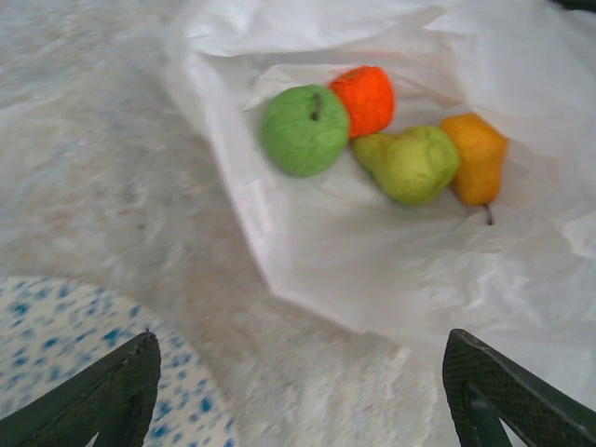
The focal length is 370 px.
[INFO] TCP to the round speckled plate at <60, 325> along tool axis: 89 mm.
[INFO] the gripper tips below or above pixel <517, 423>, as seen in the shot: Above.
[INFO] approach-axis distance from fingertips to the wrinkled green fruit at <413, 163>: 204 mm.
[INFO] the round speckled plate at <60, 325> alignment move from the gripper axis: Left by 138 mm and down by 75 mm.
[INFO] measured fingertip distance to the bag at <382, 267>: 206 mm.
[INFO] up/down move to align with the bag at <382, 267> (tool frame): Down by 90 mm.
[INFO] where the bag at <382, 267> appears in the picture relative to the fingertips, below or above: Above.
